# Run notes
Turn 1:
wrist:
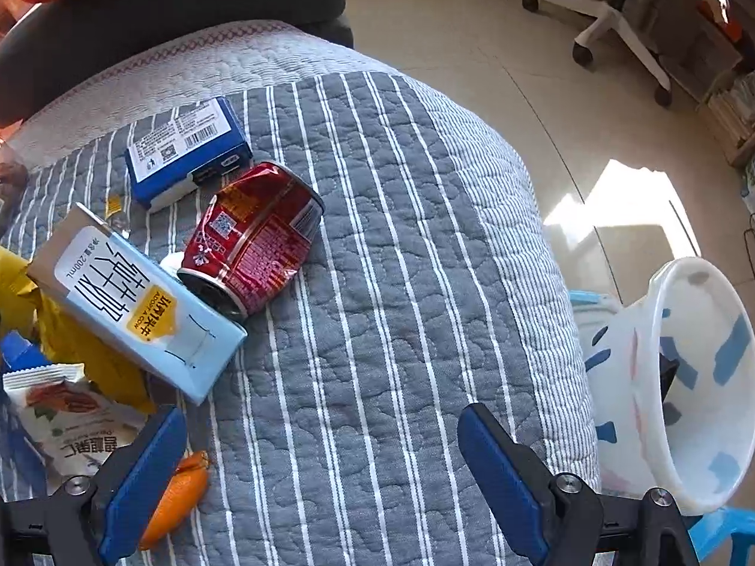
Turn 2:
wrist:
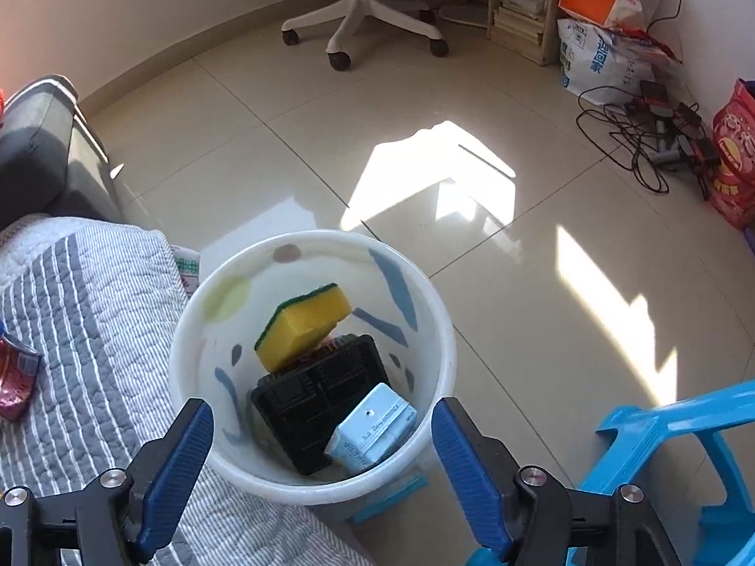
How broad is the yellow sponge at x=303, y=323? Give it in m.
0.045 m.
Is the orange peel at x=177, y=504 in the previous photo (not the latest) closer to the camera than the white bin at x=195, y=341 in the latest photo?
Yes.
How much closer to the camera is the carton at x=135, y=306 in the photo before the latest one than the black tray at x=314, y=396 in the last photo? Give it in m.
0.115 m.
